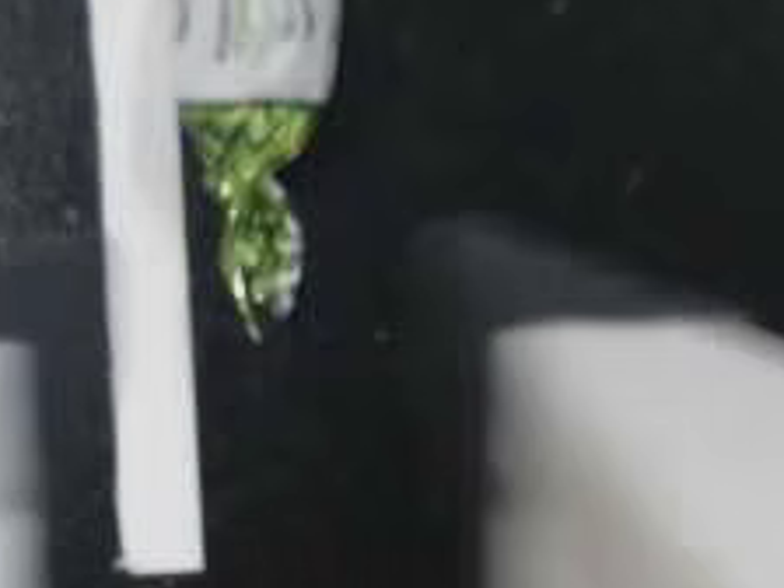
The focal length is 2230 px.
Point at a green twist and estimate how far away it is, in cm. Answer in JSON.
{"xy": [246, 141], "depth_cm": 24.4}
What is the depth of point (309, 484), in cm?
24.6
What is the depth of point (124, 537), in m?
0.246
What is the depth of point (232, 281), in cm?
24.7
